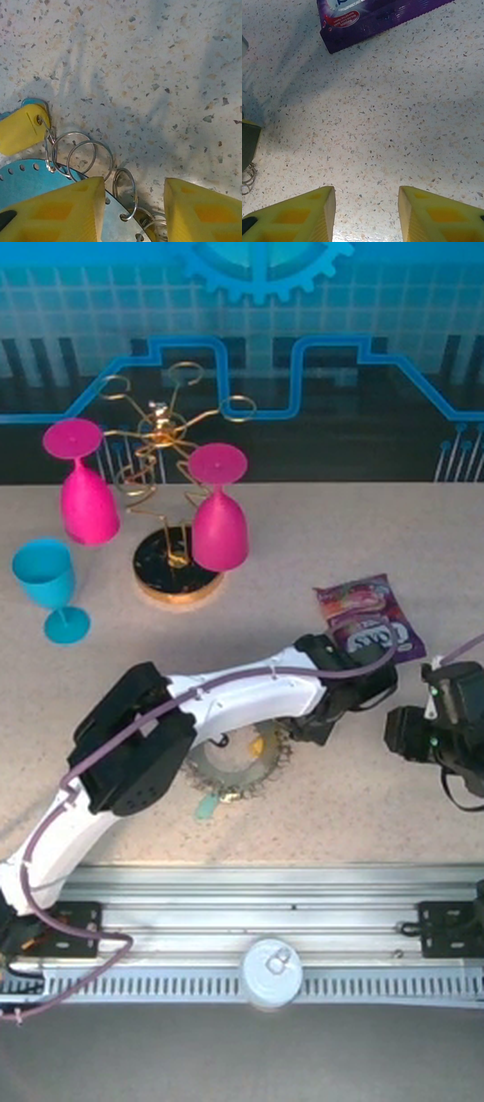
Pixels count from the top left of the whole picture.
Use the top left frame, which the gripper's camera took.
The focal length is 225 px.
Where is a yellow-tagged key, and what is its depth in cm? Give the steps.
Location: (18, 130)
Edges: (13, 113), (29, 147)
Size in pixels = sqrt((29 - 13)**2 + (147 - 113)**2) = 38 px
True size ~ 2.2 cm
Depth = focal length * true size / size in pixels = 225 * 2.2 / 38 = 13.0 cm
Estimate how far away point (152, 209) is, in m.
0.113
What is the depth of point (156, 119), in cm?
10.4
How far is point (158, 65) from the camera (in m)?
0.099
